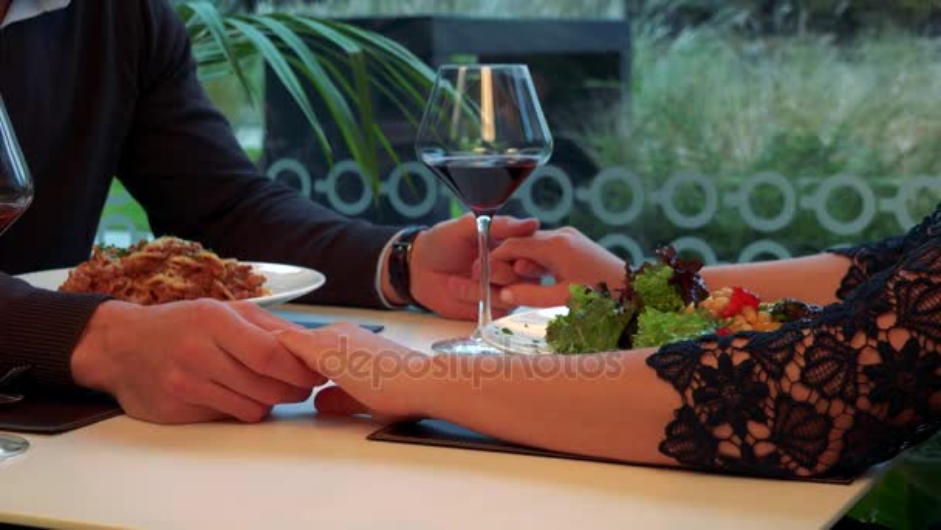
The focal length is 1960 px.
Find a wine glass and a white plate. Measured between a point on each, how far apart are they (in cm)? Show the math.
Wine glass: at (483, 152), depth ≈ 158.1 cm
White plate: at (271, 271), depth ≈ 181.5 cm
Difference in the image plane ≈ 21.7 cm
Depth difference = 181.5 - 158.1 = 23.4 cm
Total distance = √(difference in the image plane² + depth difference²) = √(21.7² + 23.4²) = 31.9 cm
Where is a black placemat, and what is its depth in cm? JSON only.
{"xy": [492, 443], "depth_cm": 138.6}
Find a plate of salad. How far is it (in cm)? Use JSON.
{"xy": [643, 312], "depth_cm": 153.7}
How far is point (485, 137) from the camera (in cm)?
158.0
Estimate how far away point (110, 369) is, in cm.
148.4
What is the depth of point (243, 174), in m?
2.159
